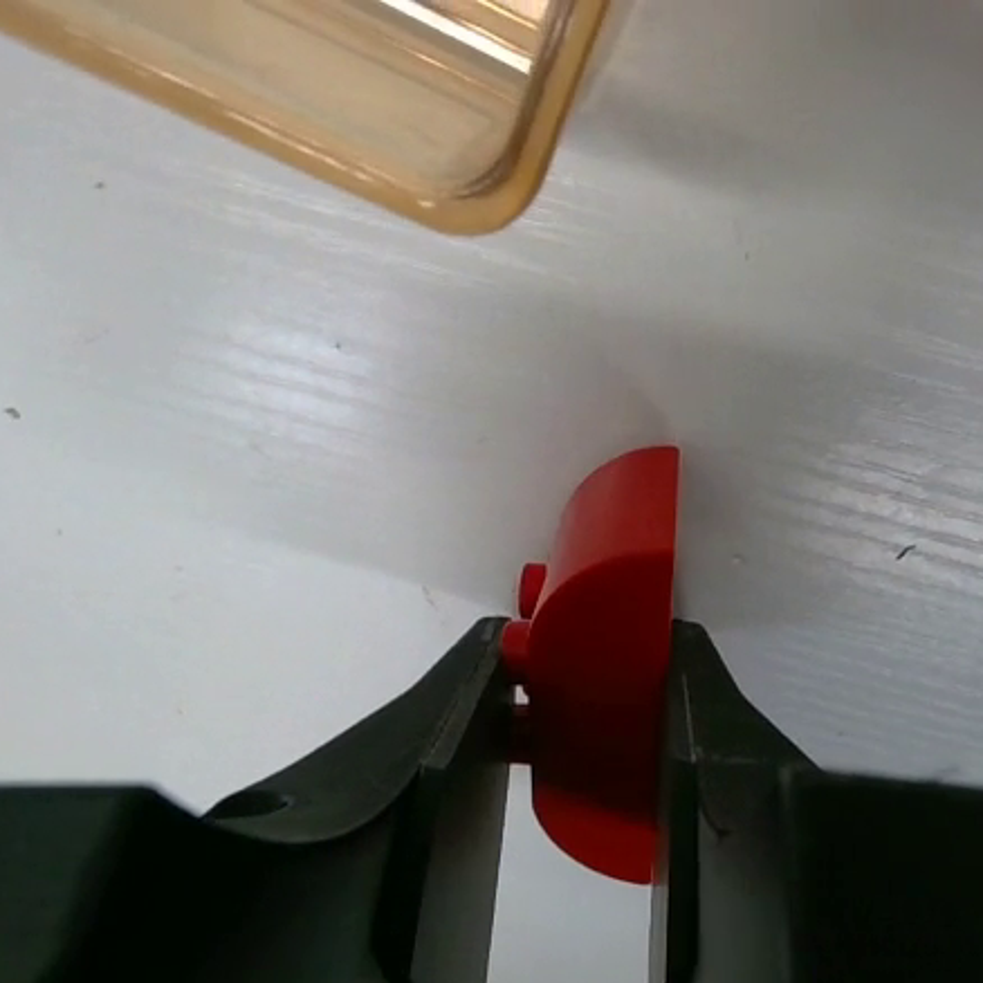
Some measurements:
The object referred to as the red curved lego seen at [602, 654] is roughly 6 cm long.
